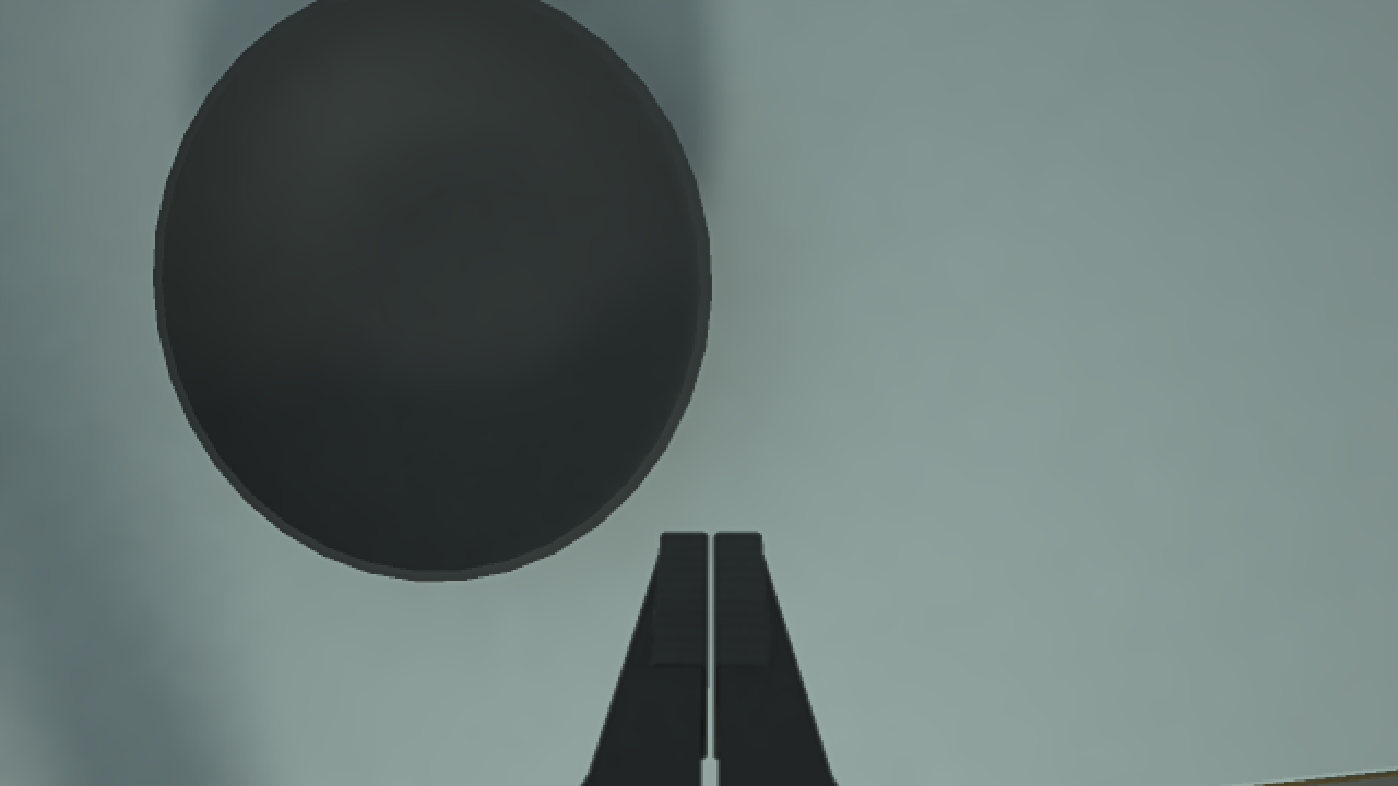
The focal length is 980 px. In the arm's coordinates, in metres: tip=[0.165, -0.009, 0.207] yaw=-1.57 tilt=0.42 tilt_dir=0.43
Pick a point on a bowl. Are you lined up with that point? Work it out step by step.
Bowl: at (433, 282)
Where the gripper would land: (801, 452)
Offset right in the image ≈ -0.114 m
Offset up in the image ≈ 0.050 m
Image right, in the arm's axes = (cos(yaw), sin(yaw)) = (cos(-1.57), sin(-1.57)) = (0.001, -1.000)
Image up, in the arm's axes = (-sin(yaw), cos(yaw)) = (1.000, 0.001)
Move = offset right × image right + offset up × image up = -0.114 × (0.001, -1.000) + 0.050 × (1.000, 0.001) = (0.050, 0.114) m
New position = tip + move = (0.165, -0.009) + (0.050, 0.114) = (0.215, 0.105) m
Distance to move = √(0.050² + 0.114²) = 0.124 m
Lined up (within 0.02 m)? 0.124 ≥ 0.02, so no
